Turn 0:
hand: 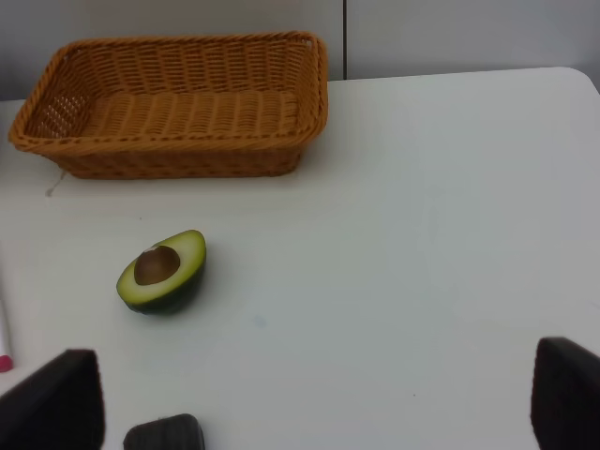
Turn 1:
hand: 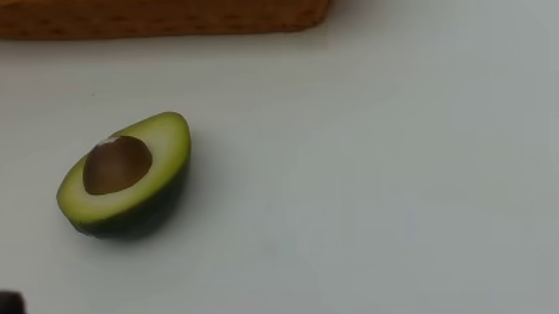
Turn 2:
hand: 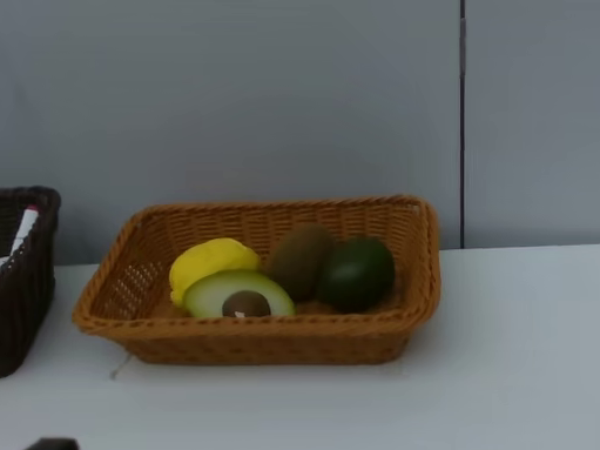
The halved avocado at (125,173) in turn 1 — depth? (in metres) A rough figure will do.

~0.44 metres

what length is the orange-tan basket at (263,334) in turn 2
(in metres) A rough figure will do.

~0.29 metres

